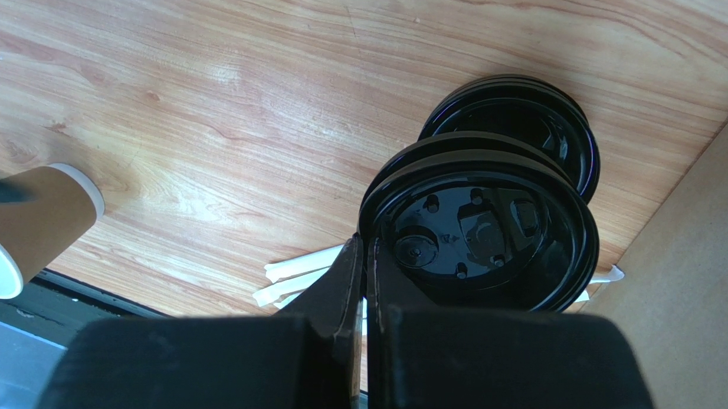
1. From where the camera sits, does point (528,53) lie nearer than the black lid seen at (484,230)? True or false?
False.
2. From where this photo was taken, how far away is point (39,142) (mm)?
331mm.
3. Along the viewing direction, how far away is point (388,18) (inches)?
8in.
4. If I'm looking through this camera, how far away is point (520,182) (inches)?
5in.
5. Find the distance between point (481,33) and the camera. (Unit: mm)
199mm.
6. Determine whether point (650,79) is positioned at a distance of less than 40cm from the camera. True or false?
True.
